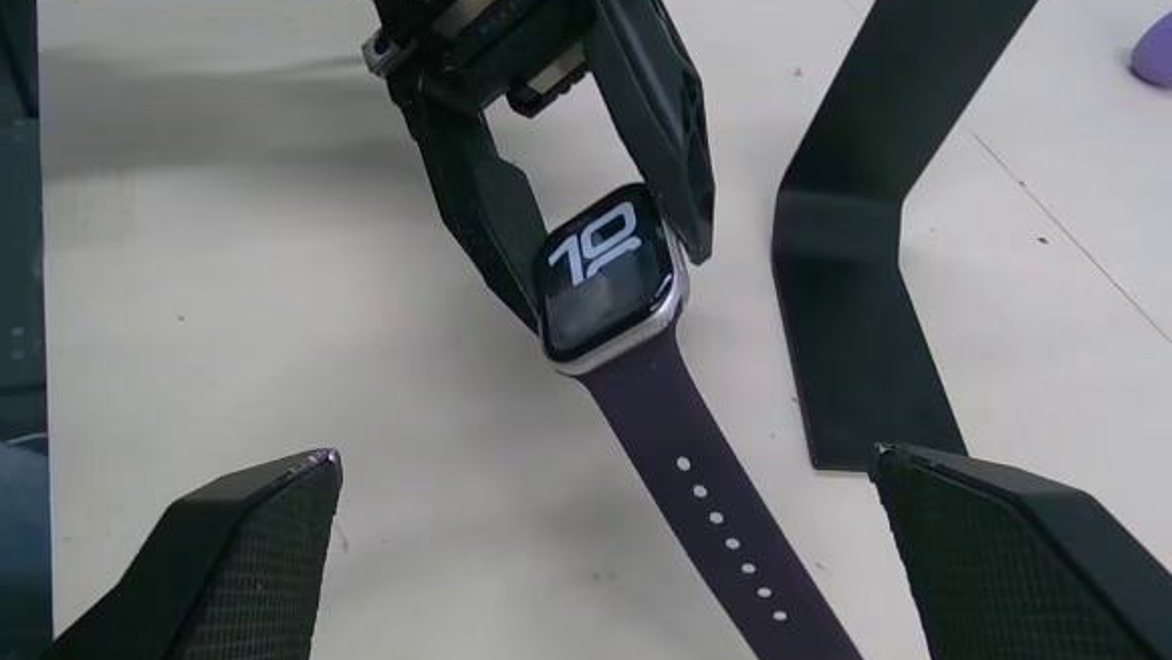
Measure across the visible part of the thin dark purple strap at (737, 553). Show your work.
True size ≈ 1.8 cm
Opposite edges: (702, 574), (779, 529)
Apparent size = √((779 − 702)² + (574 − 529)²) = 89 px
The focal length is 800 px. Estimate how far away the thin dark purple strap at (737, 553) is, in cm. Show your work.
Depth = focal length × true size ÷ apparent size = 800 × 1.8 ÷ 89 = 16.2 cm
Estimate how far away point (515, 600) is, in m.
0.209
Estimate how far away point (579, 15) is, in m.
0.179
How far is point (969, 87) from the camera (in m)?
0.256
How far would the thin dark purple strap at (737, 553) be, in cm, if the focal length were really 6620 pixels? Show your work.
Depth = focal length × true size ÷ apparent size = 6620 × 1.8 ÷ 89 = 133.9 cm
